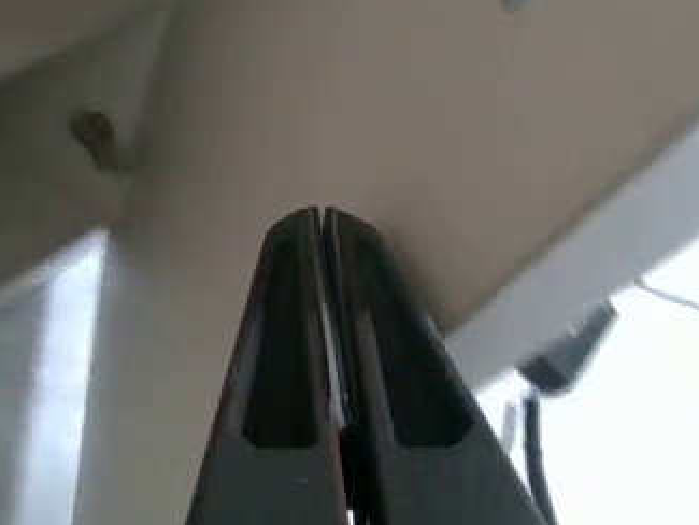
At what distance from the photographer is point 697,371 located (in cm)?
131.6

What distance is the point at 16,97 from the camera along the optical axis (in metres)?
0.640

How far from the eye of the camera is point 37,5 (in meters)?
0.430

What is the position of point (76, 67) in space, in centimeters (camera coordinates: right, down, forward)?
(-23.5, -16.8, 57.9)

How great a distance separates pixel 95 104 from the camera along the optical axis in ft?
1.950

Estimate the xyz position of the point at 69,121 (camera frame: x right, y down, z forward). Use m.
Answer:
(-0.256, -0.130, 0.616)

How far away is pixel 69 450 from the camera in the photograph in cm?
68.0

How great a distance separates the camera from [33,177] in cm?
68.2

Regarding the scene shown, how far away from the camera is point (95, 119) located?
600mm

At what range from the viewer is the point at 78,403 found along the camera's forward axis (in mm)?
712

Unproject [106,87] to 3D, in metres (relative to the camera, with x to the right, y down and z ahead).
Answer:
(-0.207, -0.149, 0.574)

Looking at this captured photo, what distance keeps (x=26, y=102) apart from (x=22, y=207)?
0.103 metres

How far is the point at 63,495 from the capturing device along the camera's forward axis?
0.657 m
